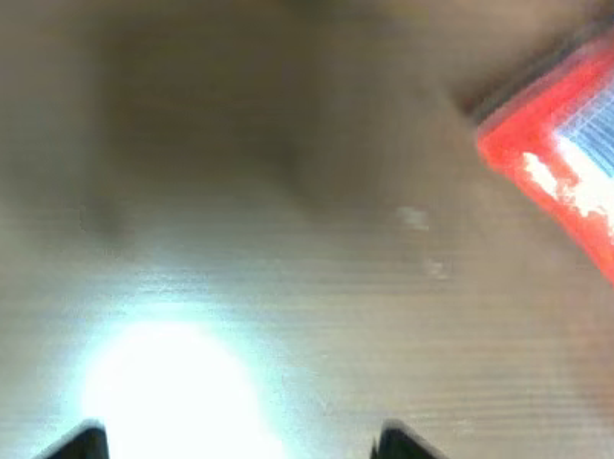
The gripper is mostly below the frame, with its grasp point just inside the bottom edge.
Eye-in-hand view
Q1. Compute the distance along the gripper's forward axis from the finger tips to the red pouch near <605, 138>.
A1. 7.2 cm.

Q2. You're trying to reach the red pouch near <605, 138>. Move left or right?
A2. Right.

